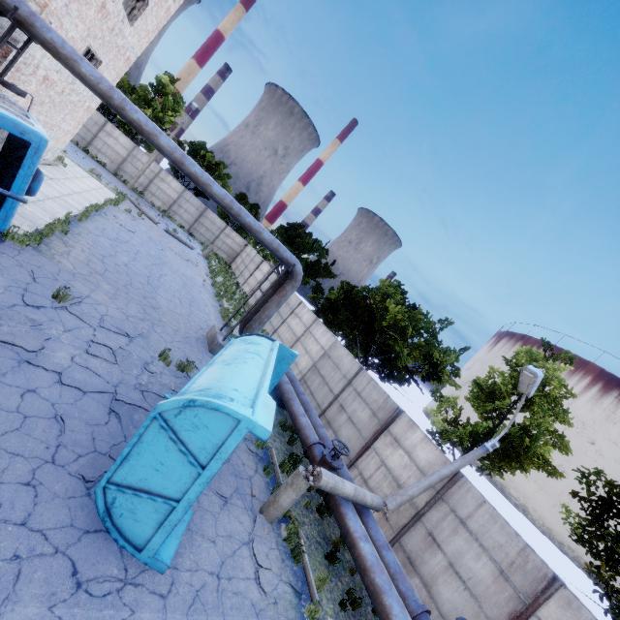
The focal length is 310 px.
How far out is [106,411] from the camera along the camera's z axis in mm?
6578

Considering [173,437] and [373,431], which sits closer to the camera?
[173,437]

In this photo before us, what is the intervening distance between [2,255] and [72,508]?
734cm

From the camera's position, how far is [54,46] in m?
8.20

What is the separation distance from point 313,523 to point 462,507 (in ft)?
14.1

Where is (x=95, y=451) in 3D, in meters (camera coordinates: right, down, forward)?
(-3.92, 2.59, 5.66)

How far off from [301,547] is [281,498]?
4.35ft

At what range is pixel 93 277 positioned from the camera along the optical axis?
10.9 meters

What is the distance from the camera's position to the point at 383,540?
8.01m

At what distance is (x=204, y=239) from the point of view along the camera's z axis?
3706 cm

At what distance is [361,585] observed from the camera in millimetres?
8055

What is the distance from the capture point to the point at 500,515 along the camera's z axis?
8250 millimetres

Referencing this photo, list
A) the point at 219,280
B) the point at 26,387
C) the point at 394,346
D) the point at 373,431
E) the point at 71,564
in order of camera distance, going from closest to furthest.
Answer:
the point at 71,564
the point at 26,387
the point at 373,431
the point at 394,346
the point at 219,280

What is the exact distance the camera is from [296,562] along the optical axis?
698cm

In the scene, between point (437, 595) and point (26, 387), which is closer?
point (26, 387)

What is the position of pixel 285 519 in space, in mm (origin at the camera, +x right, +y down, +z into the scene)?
(-634, 5381, 7953)

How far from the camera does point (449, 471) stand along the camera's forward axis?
365 inches

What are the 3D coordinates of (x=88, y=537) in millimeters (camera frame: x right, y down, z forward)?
(-3219, 3303, 4508)

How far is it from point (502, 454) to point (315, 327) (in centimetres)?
1098

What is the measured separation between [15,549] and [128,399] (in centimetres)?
353

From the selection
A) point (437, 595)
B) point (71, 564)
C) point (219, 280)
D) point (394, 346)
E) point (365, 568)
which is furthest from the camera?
point (219, 280)

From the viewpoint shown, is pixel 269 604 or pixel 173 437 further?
pixel 269 604

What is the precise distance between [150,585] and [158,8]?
2317 centimetres
